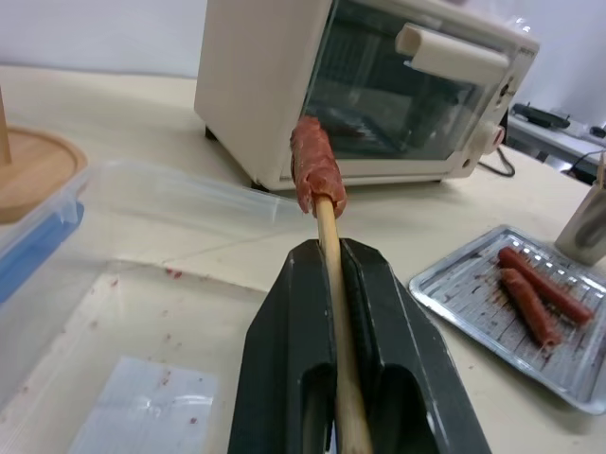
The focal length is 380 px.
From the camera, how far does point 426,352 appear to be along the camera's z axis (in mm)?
63

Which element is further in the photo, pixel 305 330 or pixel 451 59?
pixel 451 59

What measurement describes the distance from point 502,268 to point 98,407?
0.346m

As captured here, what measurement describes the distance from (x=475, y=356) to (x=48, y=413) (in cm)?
24.1

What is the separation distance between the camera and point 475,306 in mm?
292

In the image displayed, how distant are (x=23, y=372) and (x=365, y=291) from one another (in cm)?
17.2

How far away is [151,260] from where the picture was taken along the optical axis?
0.245m

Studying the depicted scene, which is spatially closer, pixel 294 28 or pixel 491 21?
pixel 294 28

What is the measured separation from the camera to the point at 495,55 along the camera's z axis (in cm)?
31.6

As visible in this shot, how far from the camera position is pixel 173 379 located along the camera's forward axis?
0.182 m

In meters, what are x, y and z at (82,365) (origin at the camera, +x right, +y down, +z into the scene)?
(-0.102, 0.064, 0.177)

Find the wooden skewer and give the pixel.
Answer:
(333,283)

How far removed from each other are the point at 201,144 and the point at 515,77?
1.202 feet

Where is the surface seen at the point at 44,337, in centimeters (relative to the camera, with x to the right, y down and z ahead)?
(-12.2, 5.1, 17.9)

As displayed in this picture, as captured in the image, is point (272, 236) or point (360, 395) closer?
point (360, 395)

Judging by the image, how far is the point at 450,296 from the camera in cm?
29.3

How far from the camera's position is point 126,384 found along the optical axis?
17.5 cm

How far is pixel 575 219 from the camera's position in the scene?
43.5cm
